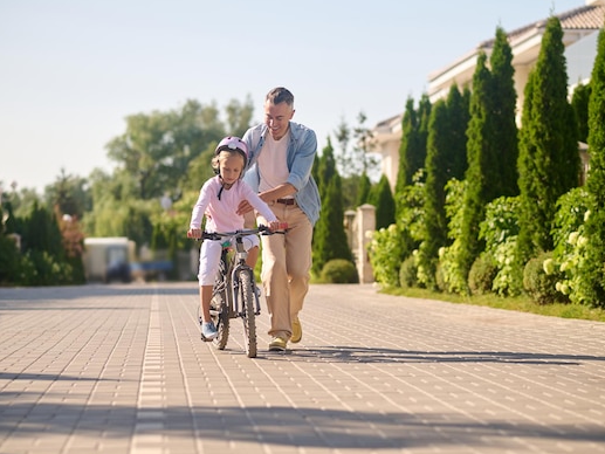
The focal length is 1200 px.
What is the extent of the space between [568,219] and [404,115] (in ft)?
49.8

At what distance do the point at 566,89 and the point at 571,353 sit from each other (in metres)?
9.99

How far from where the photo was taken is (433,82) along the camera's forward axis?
5177cm

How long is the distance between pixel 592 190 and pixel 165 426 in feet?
36.0

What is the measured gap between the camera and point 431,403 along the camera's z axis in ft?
24.9

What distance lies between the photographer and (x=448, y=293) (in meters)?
25.4

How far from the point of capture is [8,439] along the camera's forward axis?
640 centimetres

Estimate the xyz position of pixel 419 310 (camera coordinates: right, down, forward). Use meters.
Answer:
(1.98, 1.41, 20.27)

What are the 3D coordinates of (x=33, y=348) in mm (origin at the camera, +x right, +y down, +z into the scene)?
(-2809, 1264, 12603)

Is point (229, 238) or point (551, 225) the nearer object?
point (229, 238)

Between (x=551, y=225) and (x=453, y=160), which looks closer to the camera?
(x=551, y=225)

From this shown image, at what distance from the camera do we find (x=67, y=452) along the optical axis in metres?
5.95

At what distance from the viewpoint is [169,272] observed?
2644 inches

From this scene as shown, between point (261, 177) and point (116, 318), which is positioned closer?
point (261, 177)

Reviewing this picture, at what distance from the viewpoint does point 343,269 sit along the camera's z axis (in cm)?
4167

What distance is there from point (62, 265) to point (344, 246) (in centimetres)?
1721

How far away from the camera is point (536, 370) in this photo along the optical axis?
31.4 feet

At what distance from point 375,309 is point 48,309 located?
20.4 feet

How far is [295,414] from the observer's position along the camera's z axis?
713 centimetres

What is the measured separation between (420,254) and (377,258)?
404 centimetres

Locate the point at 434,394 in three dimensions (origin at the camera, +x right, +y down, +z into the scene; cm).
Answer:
(88, 112, 800)

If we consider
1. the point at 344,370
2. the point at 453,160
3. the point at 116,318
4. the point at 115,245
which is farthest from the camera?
the point at 115,245

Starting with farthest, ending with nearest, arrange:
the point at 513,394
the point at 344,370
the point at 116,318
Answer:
1. the point at 116,318
2. the point at 344,370
3. the point at 513,394
